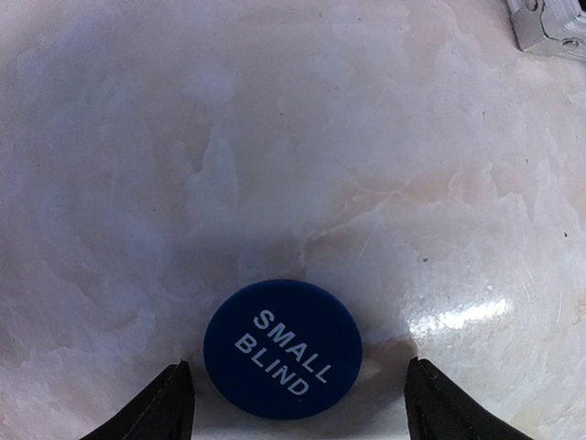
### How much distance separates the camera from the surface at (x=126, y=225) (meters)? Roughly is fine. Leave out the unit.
0.09

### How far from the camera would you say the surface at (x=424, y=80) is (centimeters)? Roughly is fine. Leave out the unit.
9

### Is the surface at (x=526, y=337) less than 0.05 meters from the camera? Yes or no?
No

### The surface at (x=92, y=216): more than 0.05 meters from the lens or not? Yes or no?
Yes

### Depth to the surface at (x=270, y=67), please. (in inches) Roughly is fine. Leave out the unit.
3

